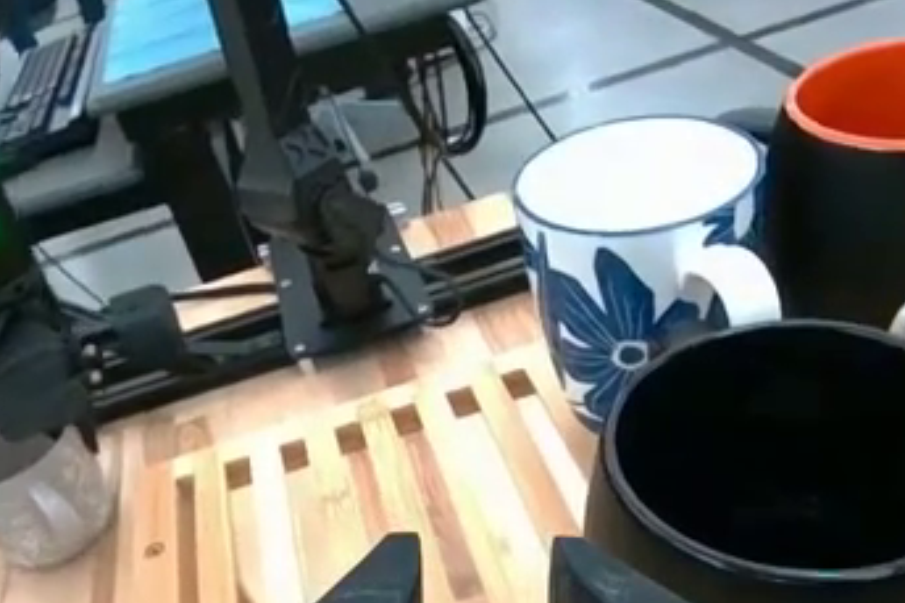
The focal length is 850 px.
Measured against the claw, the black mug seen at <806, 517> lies right.
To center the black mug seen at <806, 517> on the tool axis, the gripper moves 0.109 metres right and 0.057 metres down.
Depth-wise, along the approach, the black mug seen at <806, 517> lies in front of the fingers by 0.130 metres.
